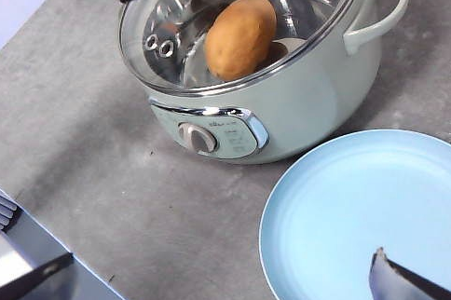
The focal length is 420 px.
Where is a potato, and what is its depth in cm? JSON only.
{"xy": [240, 36], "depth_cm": 41.7}
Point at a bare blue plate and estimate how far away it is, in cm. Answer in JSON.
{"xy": [388, 239], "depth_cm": 36.6}
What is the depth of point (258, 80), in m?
0.335
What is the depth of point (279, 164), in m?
0.449
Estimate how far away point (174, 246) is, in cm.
45.0
